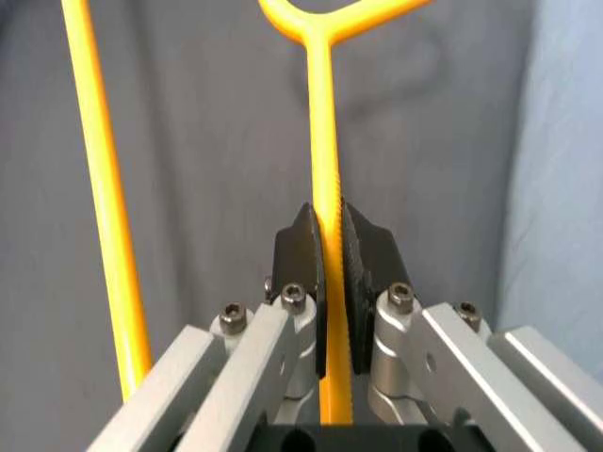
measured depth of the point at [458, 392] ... 63 millimeters
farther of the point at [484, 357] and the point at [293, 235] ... The point at [293, 235]
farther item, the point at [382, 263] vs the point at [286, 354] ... The point at [382, 263]
